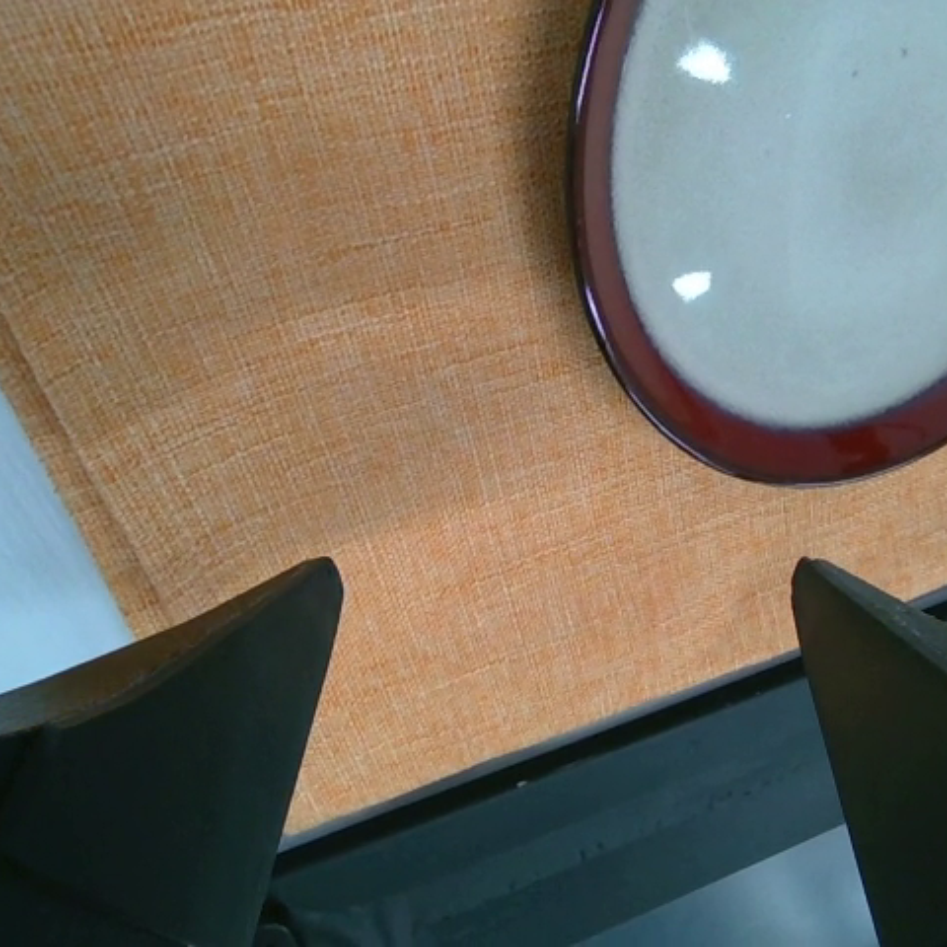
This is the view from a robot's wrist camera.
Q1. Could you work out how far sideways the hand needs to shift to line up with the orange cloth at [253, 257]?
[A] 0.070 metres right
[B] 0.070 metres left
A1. B

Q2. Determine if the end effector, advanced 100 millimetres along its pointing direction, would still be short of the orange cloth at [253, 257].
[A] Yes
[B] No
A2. B

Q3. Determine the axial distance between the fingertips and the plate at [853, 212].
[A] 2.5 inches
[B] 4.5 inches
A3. B

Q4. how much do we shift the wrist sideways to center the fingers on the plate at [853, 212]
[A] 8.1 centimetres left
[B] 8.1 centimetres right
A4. B

